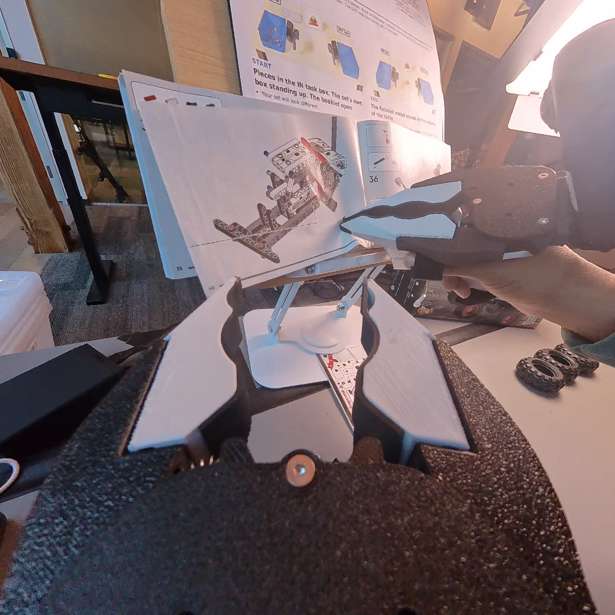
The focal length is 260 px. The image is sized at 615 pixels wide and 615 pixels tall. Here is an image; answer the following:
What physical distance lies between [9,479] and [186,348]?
0.256m

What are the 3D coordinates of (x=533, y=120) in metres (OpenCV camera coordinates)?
(0.401, -0.332, 0.458)

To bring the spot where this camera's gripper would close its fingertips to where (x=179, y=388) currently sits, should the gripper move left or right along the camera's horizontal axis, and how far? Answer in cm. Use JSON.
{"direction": "left", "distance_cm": 3.7}

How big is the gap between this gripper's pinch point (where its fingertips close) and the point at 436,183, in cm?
15.8

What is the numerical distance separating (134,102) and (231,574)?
22.7 cm

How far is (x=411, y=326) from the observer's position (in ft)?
0.322

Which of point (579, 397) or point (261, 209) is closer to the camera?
point (261, 209)

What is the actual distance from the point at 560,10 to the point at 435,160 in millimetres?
240

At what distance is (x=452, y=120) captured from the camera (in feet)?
1.453

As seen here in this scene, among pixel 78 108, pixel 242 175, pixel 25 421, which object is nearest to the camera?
pixel 242 175

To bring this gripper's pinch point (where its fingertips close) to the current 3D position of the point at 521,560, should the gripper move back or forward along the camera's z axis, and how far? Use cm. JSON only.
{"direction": "back", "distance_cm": 11.1}

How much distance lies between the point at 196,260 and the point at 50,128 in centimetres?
166.2

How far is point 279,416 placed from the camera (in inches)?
11.25

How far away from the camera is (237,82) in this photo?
193mm

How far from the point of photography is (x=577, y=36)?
0.377 feet

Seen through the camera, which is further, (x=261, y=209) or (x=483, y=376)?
(x=483, y=376)

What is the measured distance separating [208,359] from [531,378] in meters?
0.468

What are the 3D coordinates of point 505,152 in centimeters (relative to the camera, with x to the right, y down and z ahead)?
(37.6, -29.3, 48.9)

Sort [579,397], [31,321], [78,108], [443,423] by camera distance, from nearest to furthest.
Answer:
[443,423]
[579,397]
[31,321]
[78,108]

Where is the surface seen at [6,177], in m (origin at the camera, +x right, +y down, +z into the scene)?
(-1.800, -0.778, 1.542)

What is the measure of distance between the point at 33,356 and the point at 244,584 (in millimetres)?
417

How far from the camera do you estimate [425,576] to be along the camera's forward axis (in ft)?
0.130

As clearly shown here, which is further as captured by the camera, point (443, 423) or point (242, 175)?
point (242, 175)

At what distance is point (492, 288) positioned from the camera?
8.13 inches

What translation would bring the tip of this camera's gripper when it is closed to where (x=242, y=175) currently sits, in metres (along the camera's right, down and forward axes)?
(-0.049, -0.085, 0.042)

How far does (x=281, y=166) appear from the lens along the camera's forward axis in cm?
21.0

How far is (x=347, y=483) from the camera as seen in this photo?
0.050 m
